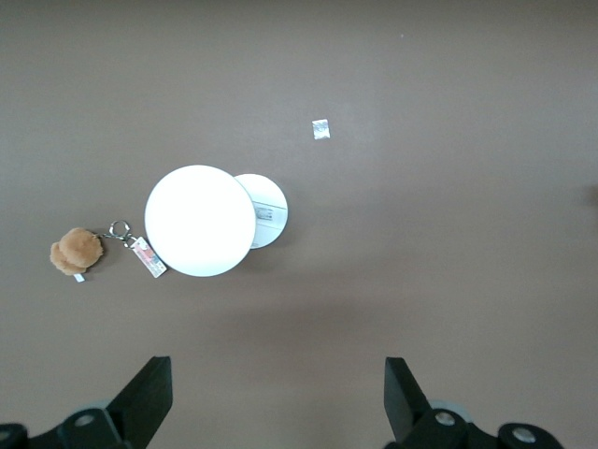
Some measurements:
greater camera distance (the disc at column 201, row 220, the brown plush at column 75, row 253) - The brown plush
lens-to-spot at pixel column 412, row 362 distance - 628 mm
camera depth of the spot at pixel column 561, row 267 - 612 mm
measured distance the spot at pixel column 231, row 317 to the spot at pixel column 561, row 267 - 569 mm
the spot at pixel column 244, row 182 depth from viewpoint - 567 mm
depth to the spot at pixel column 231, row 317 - 619 mm
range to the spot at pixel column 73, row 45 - 570 mm
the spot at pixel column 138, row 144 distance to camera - 587 mm
